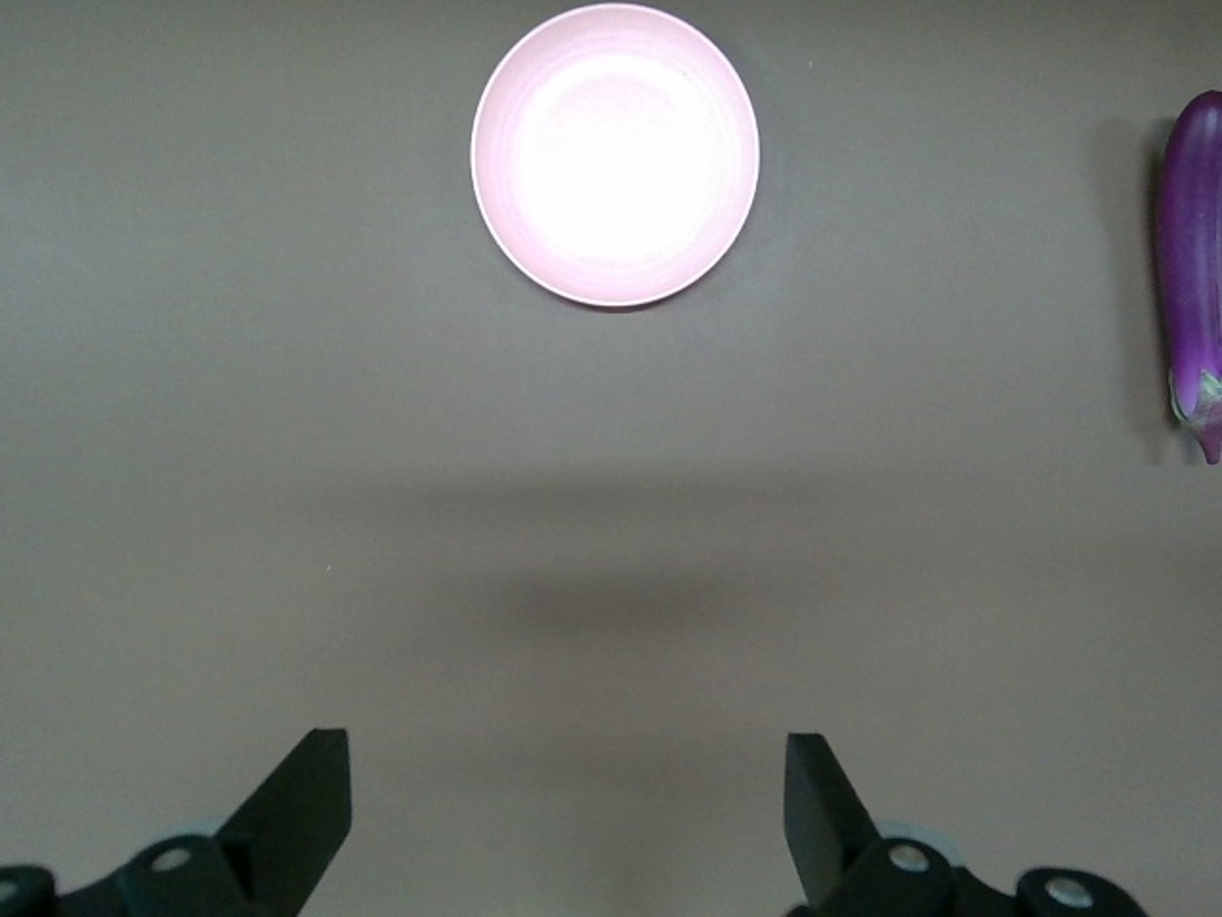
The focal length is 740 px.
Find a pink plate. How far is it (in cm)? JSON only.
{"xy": [613, 138], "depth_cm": 51.7}
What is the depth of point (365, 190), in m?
0.532
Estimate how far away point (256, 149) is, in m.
0.528
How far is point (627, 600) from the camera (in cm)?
57.4
